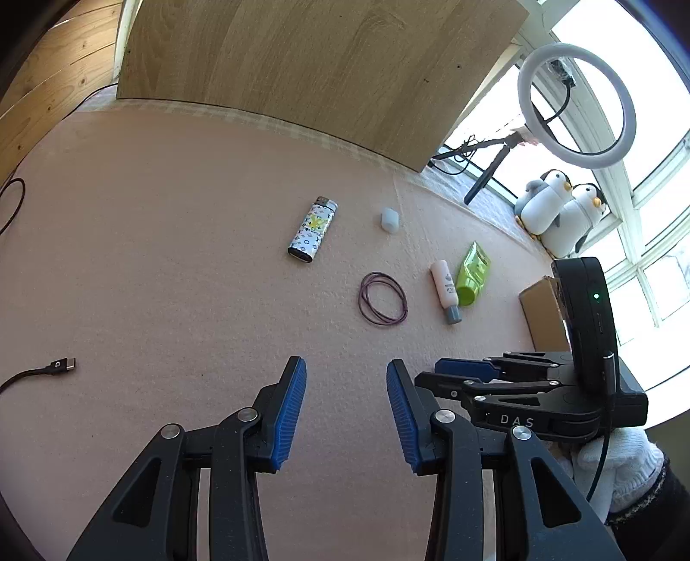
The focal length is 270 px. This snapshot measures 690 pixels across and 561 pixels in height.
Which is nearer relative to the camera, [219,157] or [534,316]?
[219,157]

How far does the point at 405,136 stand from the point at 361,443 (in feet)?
1.38

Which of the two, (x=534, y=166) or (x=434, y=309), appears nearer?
(x=434, y=309)

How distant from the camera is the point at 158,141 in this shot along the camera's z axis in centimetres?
21.1

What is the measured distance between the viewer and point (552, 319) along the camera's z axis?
0.32 m

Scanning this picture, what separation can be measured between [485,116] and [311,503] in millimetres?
701

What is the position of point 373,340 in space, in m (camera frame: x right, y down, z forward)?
(0.023, 0.038, 0.220)

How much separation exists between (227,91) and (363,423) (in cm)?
43.6

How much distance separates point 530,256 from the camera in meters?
0.53

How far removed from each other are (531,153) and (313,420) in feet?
2.62

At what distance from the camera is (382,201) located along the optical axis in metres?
0.32

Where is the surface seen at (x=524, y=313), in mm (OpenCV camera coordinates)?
(300, 30, 376)

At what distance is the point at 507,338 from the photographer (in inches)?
12.48

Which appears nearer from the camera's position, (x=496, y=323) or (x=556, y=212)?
(x=496, y=323)

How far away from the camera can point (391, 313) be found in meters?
0.24

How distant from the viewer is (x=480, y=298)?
32.4cm

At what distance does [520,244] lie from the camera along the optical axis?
0.52 m

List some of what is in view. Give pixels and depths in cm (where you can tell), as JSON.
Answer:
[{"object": "small white cap-like case", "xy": [390, 220], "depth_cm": 29.1}, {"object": "ring light", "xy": [576, 99]}, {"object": "wooden board", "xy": [301, 64]}, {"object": "cardboard box", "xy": [543, 311], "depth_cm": 33.8}, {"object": "black USB cable", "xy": [43, 370]}, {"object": "patterned lighter", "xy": [312, 228], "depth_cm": 23.2}]
